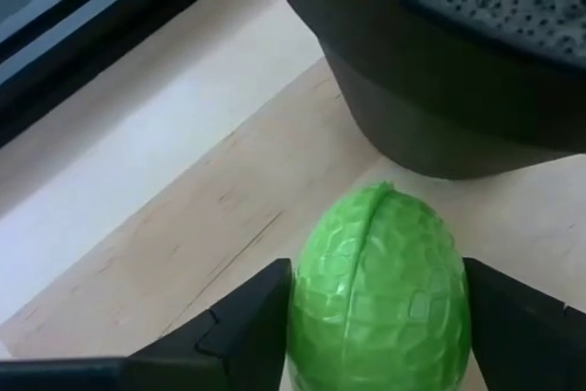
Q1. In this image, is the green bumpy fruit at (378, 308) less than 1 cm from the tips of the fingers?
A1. No.

